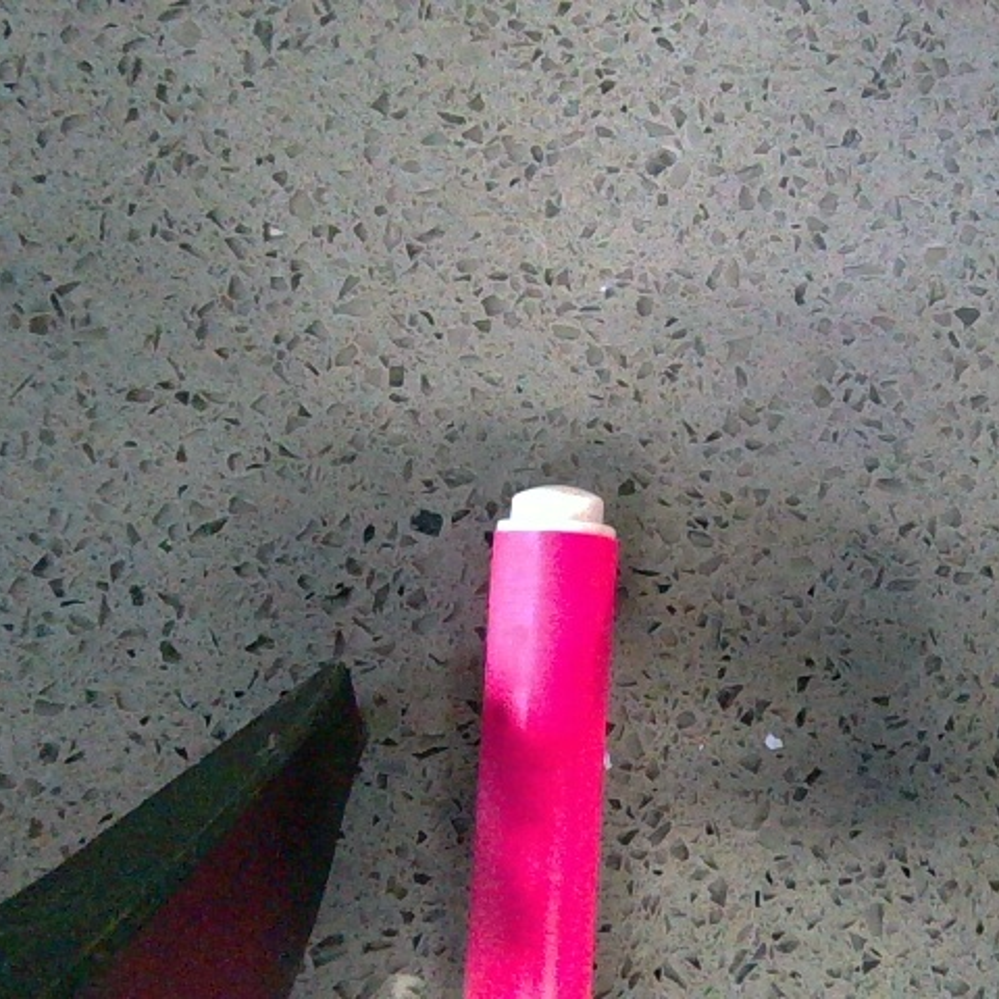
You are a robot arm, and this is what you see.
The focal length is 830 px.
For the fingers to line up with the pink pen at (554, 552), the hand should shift 1.5 cm to the left.
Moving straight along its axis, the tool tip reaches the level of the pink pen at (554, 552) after 0.5 cm.
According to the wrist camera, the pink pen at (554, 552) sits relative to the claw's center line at 1.7 cm up.
